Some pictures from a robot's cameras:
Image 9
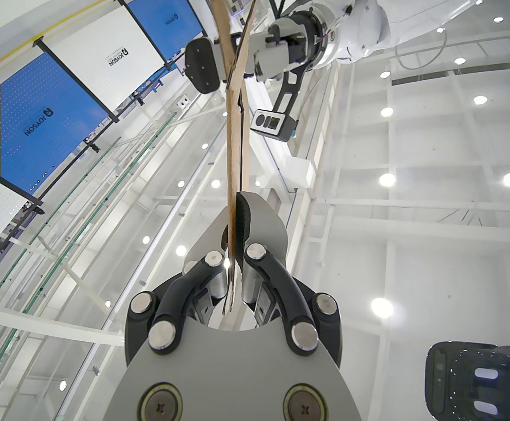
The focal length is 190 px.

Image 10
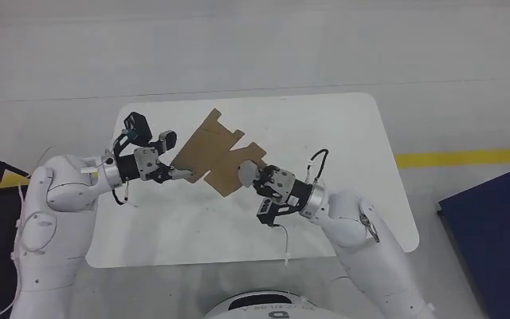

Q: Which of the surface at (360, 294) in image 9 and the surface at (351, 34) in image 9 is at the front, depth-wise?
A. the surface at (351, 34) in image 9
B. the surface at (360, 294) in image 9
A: A. the surface at (351, 34) in image 9
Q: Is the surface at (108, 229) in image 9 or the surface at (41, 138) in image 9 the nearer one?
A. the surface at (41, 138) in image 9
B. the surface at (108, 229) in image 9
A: A. the surface at (41, 138) in image 9
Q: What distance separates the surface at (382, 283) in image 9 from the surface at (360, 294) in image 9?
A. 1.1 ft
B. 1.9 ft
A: A. 1.1 ft
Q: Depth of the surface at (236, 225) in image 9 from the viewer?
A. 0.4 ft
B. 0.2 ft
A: A. 0.4 ft
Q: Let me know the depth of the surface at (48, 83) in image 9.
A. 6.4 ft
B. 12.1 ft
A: A. 6.4 ft
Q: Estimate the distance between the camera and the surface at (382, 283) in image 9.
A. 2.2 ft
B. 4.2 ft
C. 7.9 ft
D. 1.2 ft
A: C. 7.9 ft
